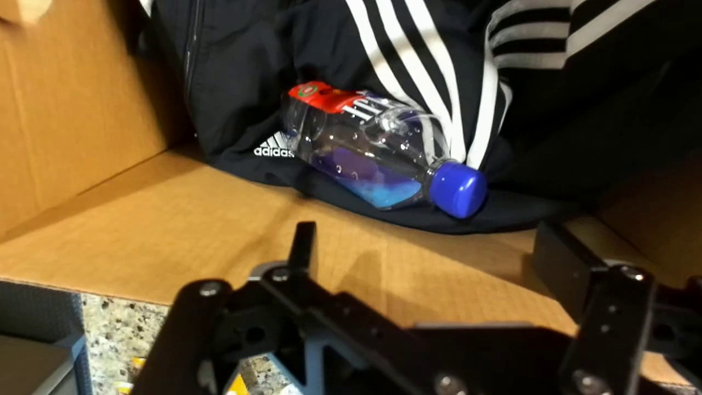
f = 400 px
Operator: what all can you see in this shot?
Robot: A plastic bottle on a black Adidas garment with white stripes, inside a cardboard box, with black gripper jaws in front and a bit of speckled surface below.
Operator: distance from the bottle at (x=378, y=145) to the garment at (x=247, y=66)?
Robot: 4.4 in
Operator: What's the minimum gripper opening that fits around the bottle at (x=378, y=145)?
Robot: 2.8 in
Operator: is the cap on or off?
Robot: on
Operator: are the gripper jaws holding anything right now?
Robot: No, there's nothing between the jaws.
